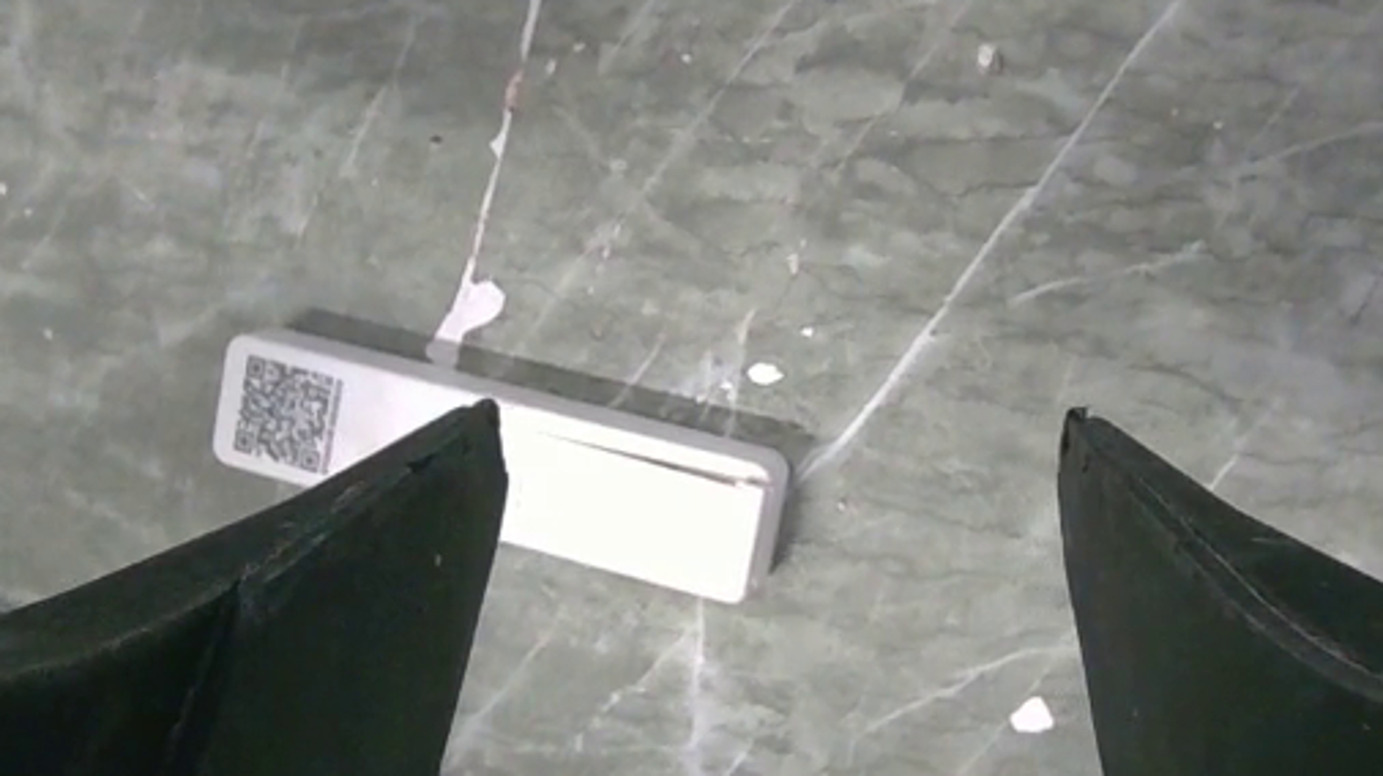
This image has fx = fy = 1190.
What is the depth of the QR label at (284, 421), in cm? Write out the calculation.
True size ≈ 2.5 cm
Edges: (275, 459), (298, 366)
Size in pixels = √((298 - 275)² + (459 - 366)²) = 96 px
Distance from the camera = focal length · true size / size in pixels = 1190 · 2.5 / 96 = 31.0 cm
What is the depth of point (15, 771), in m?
0.061
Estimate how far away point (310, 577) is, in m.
0.095
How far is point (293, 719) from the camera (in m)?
0.092
